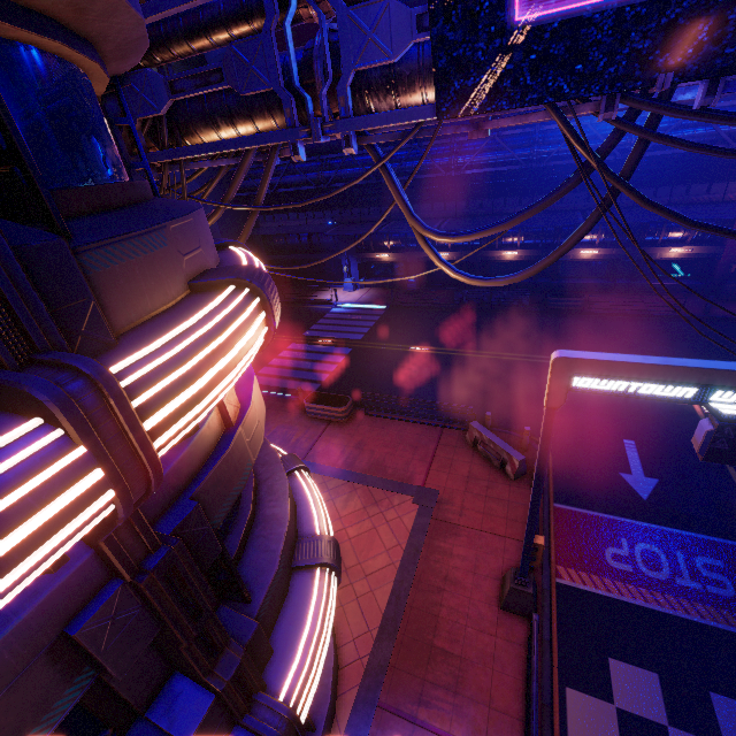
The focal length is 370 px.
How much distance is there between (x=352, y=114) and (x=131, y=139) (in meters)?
5.63

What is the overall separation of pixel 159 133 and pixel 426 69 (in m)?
5.77

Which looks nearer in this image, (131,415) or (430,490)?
(131,415)

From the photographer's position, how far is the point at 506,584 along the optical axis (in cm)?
944

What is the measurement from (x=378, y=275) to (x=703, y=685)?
29785 mm

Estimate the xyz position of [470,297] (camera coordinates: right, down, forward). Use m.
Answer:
(7.57, -5.20, 27.06)

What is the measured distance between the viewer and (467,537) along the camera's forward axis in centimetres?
1121

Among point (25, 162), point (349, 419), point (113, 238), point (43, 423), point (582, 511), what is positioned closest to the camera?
point (43, 423)

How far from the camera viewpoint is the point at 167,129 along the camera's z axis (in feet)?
25.9

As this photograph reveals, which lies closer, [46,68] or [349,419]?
[46,68]

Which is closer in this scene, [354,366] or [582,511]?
[582,511]

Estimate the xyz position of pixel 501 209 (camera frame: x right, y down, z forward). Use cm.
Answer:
(945, -1116, 2597)

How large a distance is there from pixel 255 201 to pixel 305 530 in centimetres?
733

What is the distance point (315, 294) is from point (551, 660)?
29294 mm

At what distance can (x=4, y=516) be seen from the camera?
1.60 metres

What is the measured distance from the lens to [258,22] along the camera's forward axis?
6.44 meters

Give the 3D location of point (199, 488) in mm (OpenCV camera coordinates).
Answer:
(-1702, 1214, 3719)

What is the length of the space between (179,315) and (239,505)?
398cm

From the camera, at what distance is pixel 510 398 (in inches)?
677

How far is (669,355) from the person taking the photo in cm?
1875

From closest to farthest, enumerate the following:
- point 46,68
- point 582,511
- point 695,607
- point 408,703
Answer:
point 46,68, point 408,703, point 695,607, point 582,511

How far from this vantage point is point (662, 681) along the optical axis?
8.01 meters

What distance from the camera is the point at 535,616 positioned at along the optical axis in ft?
26.5
